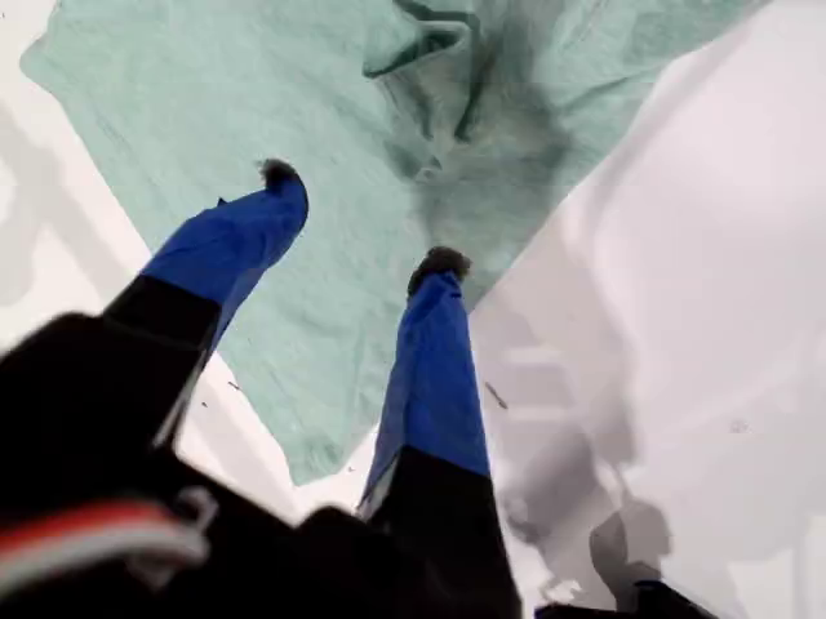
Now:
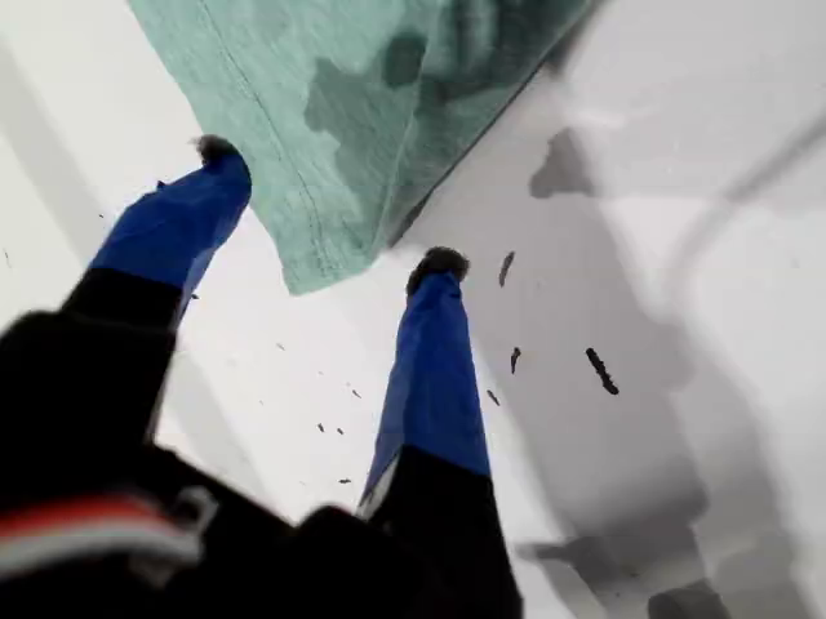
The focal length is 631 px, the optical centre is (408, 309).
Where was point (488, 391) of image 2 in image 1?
hidden
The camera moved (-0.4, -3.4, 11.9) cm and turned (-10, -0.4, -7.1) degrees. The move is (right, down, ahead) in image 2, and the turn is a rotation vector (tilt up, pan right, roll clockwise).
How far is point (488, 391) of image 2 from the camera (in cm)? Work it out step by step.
In image 1: hidden, so can't triangulate
Depth by eye ≈ 22.0 cm
